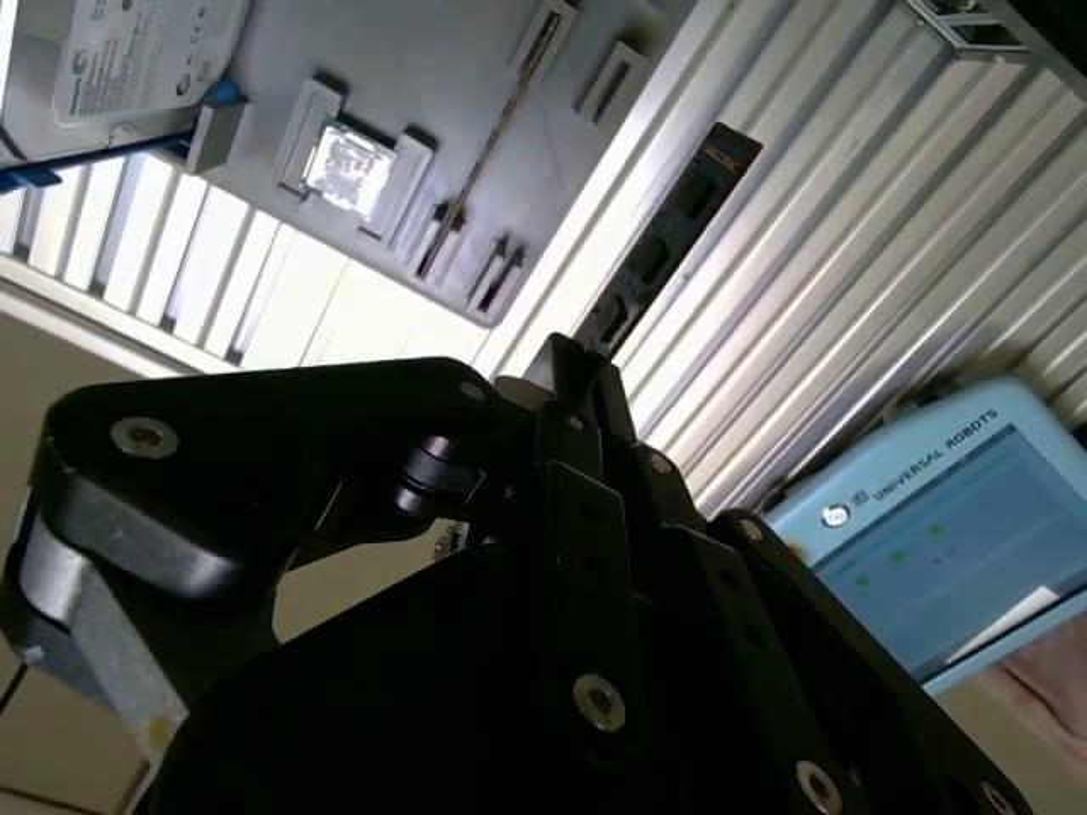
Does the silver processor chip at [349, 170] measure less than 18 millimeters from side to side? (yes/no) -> No
